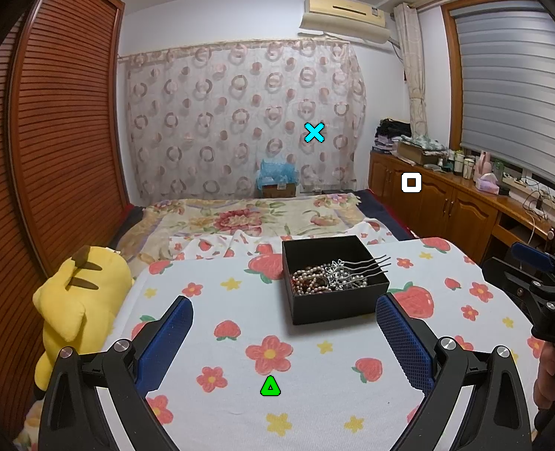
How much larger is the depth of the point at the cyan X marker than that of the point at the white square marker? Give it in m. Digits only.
0.43
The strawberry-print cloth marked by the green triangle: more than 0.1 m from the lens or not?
yes
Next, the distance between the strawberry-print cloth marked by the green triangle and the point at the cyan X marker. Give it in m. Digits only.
2.13
